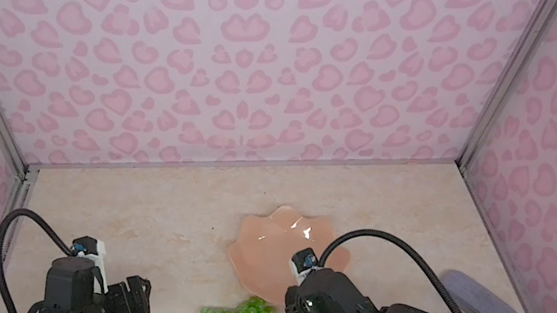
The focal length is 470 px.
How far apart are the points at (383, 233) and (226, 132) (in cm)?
61.9
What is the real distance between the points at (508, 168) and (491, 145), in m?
0.095
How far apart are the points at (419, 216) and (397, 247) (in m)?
0.547
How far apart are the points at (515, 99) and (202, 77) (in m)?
0.716
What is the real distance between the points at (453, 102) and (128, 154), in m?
0.827
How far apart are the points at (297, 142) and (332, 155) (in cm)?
10.9
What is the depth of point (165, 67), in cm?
105.3
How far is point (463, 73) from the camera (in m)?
1.066
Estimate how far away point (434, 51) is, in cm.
102.3
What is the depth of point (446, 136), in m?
1.207
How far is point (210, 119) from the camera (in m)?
1.163
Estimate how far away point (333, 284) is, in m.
0.598
